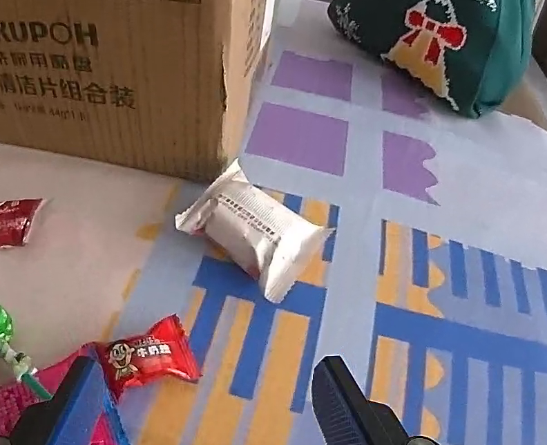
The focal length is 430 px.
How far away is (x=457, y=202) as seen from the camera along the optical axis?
0.260 metres

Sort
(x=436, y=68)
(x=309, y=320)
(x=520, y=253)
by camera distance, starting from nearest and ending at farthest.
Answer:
(x=309, y=320)
(x=520, y=253)
(x=436, y=68)

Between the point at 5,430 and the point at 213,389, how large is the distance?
8.6 cm

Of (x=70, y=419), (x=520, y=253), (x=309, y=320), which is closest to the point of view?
(x=70, y=419)

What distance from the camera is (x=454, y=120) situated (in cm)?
32.5

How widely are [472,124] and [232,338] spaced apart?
0.897 ft

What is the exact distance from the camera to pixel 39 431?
0.072m

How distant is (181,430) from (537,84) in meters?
0.521

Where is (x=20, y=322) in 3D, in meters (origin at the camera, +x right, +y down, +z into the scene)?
(-0.114, 0.045, 0.165)

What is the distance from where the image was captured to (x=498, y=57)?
0.925 feet

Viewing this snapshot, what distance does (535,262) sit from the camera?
0.783ft

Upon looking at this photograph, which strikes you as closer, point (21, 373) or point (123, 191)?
point (21, 373)

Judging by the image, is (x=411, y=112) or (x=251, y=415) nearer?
(x=251, y=415)

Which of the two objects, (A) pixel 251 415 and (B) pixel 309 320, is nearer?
(A) pixel 251 415

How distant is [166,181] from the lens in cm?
23.3

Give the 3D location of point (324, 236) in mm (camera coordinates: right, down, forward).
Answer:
(25, 7, 207)

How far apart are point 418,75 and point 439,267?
0.574ft

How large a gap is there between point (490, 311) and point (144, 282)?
18.3 cm

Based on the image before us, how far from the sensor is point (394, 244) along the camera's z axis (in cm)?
22.9

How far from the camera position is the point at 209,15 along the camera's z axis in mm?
155

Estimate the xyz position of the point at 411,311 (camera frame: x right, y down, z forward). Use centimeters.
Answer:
(7.0, 4.3, 20.3)

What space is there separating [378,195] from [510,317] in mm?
107

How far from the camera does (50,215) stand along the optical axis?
0.680ft
